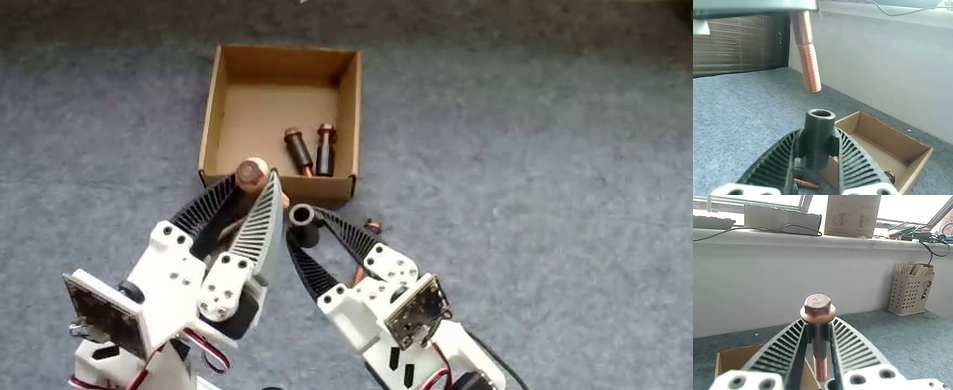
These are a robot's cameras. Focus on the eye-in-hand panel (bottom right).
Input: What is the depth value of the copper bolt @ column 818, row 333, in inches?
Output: About 4.7 inches.
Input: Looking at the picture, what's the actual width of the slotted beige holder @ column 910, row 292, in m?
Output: About 0.141 metres.
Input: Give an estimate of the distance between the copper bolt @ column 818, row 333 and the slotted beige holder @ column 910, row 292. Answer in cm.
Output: About 60.8 centimetres.
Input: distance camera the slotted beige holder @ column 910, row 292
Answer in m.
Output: About 0.644 metres.
